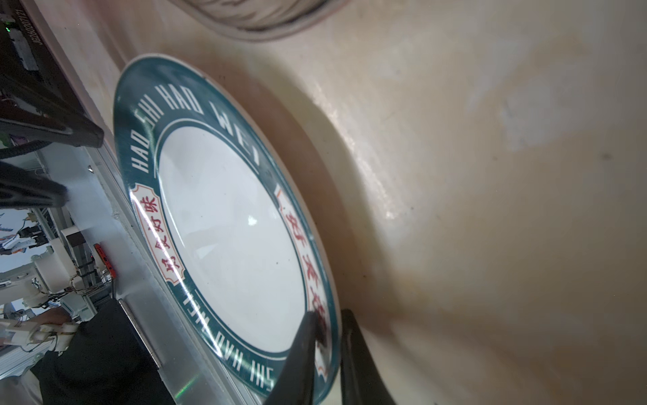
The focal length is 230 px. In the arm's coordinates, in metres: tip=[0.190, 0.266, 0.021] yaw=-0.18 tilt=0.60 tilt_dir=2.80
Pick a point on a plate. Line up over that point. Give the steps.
Plate: pixel (227, 228)
Spot straight below the gripper: (337, 304)
Error right in the picture ≈ -0.062 m
Error up in the picture ≈ 0.022 m
Picture right, in the arm's axes = (cos(yaw), sin(yaw)) = (cos(-0.18), sin(-0.18)) = (0.984, -0.179)
Picture up, in the arm's axes = (-sin(yaw), cos(yaw)) = (0.179, 0.984)
Move = error right × picture right + error up × picture up = -0.062 × (0.984, -0.179) + 0.022 × (0.179, 0.984) = (-0.057, 0.033) m
Goal = tip + move = (0.190, 0.266) + (-0.057, 0.033) = (0.133, 0.299) m
Distance to move = √((-0.057)² + 0.033²) = 0.066 m
Lined up already (within 0.02 m)? 0.066 ≥ 0.02, so no
